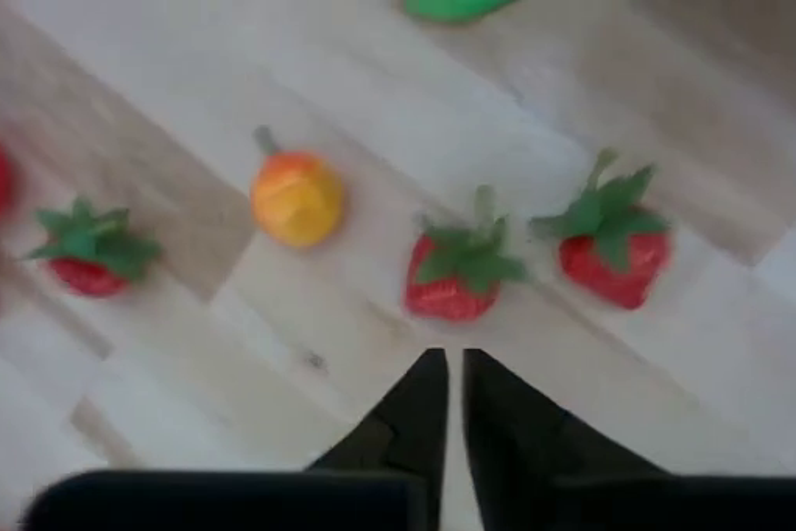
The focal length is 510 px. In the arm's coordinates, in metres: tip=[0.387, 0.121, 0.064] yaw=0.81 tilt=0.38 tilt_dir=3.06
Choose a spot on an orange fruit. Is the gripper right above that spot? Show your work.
Orange fruit: at (298, 192)
Where the gripper would land: (489, 319)
Error right in the picture ≈ -0.060 m
Error up in the picture ≈ 0.043 m
Picture right, in the arm's axes = (cos(yaw), sin(yaw)) = (cos(0.81), sin(0.81)) = (0.689, 0.724)
Picture up, in the arm's axes = (-sin(yaw), cos(yaw)) = (-0.724, 0.689)
Move = error right × picture right + error up × picture up = -0.060 × (0.689, 0.724) + 0.043 × (-0.724, 0.689) = (-0.072, -0.014) m
Goal = tip + move = (0.387, 0.121) + (-0.072, -0.014) = (0.315, 0.107) m
Distance to move = √((-0.072)² + (-0.014)²) = 0.073 m
Lined up (within 0.02 m)? 0.073 ≥ 0.02, so no
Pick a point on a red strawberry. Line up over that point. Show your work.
Red strawberry: at (100, 257)
Where the gripper would land: (489, 319)
Error right in the picture ≈ -0.138 m
Error up in the picture ≈ 0.022 m
Picture right, in the arm's axes = (cos(yaw), sin(yaw)) = (cos(0.81), sin(0.81)) = (0.689, 0.724)
Picture up, in the arm's axes = (-sin(yaw), cos(yaw)) = (-0.724, 0.689)
Move = error right × picture right + error up × picture up = -0.138 × (0.689, 0.724) + 0.022 × (-0.724, 0.689) = (-0.111, -0.085) m
Goal = tip + move = (0.387, 0.121) + (-0.111, -0.085) = (0.276, 0.036) m
Distance to move = √((-0.111)² + (-0.085)²) = 0.140 m
Lined up before moving (within 0.02 m)? 0.140 ≥ 0.02, so no
